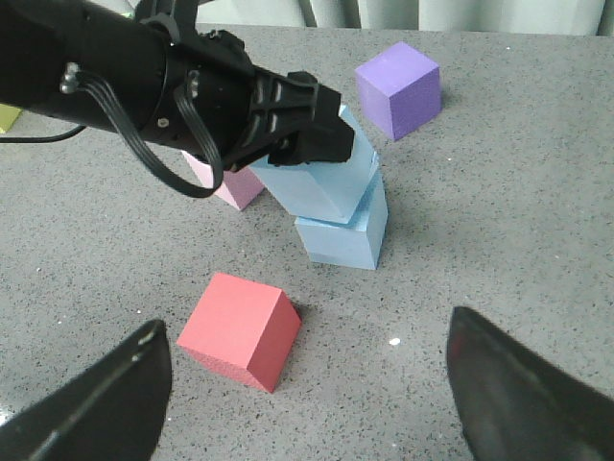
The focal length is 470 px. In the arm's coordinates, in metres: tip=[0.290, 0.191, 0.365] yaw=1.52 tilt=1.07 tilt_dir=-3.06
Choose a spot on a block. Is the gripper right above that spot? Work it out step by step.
Block: pixel (242, 327)
Where the gripper would land: below the image
Error right in the image ≈ -0.097 m
Error up in the image ≈ 0.106 m
Image right, in the arm's axes = (cos(yaw), sin(yaw)) = (cos(1.52), sin(1.52)) = (0.051, 0.999)
Image up, in the arm's axes = (-sin(yaw), cos(yaw)) = (-0.999, 0.051)
Move = error right × image right + error up × image up = -0.097 × (0.051, 0.999) + 0.106 × (-0.999, 0.051) = (-0.111, -0.091) m
New position = tip + move = (0.290, 0.191) + (-0.111, -0.091) = (0.179, 0.100) m
Length of the move = √((-0.111)² + (-0.091)²) = 0.144 m
Lined up (within 0.02 m)? 0.144 ≥ 0.02, so no
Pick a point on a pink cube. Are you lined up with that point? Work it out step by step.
Pink cube: pixel (240, 187)
Where the gripper would land: below the image
Error right in the image ≈ -0.121 m
Error up in the image ≈ 0.269 m
Image right, in the arm's axes = (cos(yaw), sin(yaw)) = (cos(1.52), sin(1.52)) = (0.051, 0.999)
Image up, in the arm's axes = (-sin(yaw), cos(yaw)) = (-0.999, 0.051)
Move = error right × image right + error up × image up = -0.121 × (0.051, 0.999) + 0.269 × (-0.999, 0.051) = (-0.275, -0.107) m
New position = tip + move = (0.290, 0.191) + (-0.275, -0.107) = (0.015, 0.084) m
Length of the move = √((-0.275)² + (-0.107)²) = 0.295 m
Lined up (within 0.02 m)? 0.295 ≥ 0.02, so no
